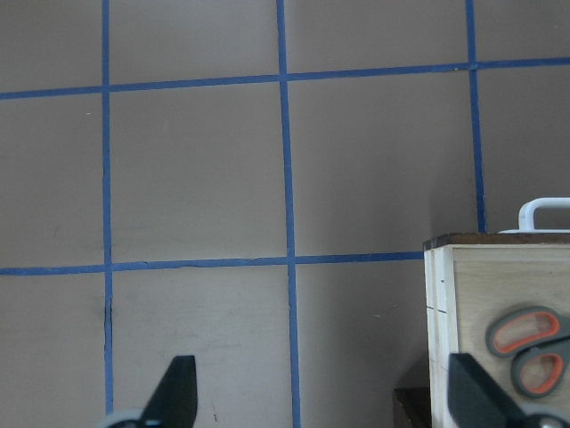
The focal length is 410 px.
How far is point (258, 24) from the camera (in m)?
0.553
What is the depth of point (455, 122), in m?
0.528
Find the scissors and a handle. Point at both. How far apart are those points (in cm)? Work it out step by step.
Scissors: at (533, 333), depth ≈ 38.9 cm
Handle: at (539, 367), depth ≈ 38.7 cm
Offset in the image plane ≈ 3.2 cm
Depth offset = 38.9 - 38.7 = 0.2 cm
Straight-line distance = sqrt(offset in the image plane^2 + depth offset^2) = sqrt(3.2^2 + 0.2^2) = 3.2 cm
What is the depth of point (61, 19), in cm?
57.1
